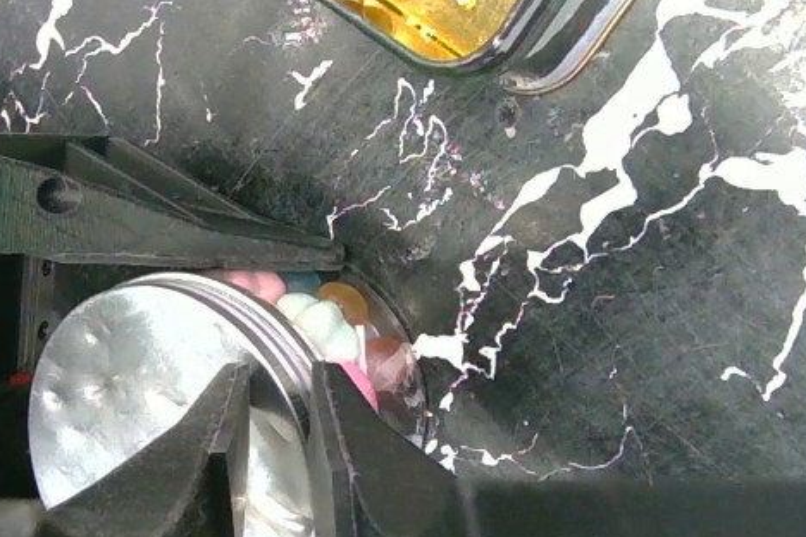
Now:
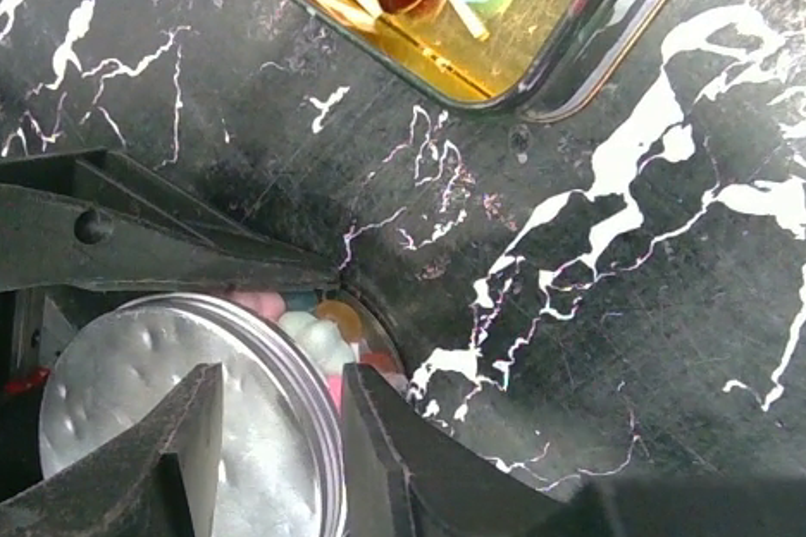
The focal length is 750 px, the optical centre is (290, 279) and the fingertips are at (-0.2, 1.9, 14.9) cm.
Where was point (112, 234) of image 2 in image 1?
[81, 204]
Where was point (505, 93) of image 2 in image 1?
[479, 51]
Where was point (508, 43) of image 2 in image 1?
[495, 10]
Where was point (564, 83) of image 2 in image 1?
[551, 50]
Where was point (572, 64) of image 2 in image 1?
[559, 29]
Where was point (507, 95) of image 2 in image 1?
[481, 53]
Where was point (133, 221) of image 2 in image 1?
[104, 191]
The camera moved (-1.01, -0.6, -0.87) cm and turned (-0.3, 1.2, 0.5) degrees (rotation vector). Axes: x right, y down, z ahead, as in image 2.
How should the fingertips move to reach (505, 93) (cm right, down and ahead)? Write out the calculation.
In image 1: (479, 51)
Lens distortion: small
Without the rotation = (479, 51) rotated by (0.3, -1.2, -0.5) degrees = (461, 46)
Disparity in y = 46 - 93 = -47 px
Pixels from centre = 46 - 279 = -233 px
Depth = (focal length · move down - pixels from centre · move ahead) / disparity = (750 · (-0.6) - (-233) · (-0.87)) / (-47) = (-450 - 202.71) / (-47) = -652.71 / (-47) = 13.9 cm
Right of the camera = (x - centre x) · depth / focal length = (505 - 290) · 13.9 / 750 = 4.0 cm
Down from the camera = (y - centre y) · depth / focal length = (93 - 279) · 13.9 / 750 = -3.4 cm
From the fingertips = (right, down, depth) - fingertips = (4.0, -3.4, 13.9) - (-0.2, 1.9, 14.9) = (4.2, -5.3, -1.0) cm
Between the fingers? no
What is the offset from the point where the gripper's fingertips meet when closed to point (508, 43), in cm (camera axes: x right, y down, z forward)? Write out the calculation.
In image 1: (495, 10)
Lens distortion: small
Without the rotation = (495, 10) rotated by (0.3, -1.2, -0.5) degrees = (476, 5)
Disparity in y = 5 - 43 = -38 px
Pixels from centre = 5 - 279 = -274 px
Depth = (focal length · move down - pixels from centre · move ahead) / disparity = (750 · (-0.6) - (-274) · (-0.87)) / (-38) = (-450 - 238.38) / (-38) = -688.38 / (-38) = 18.1 cm
Right of the camera = (x - centre x) · depth / focal length = (508 - 290) · 18.1 / 750 = 5.3 cm
Down from the camera = (y - centre y) · depth / focal length = (43 - 279) · 18.1 / 750 = -5.7 cm
From the fingertips = (right, down, depth) - fingertips = (5.3, -5.7, 18.1) - (-0.2, 1.9, 14.9) = (5.5, -7.6, 3.2) cm
Between the fingers? no
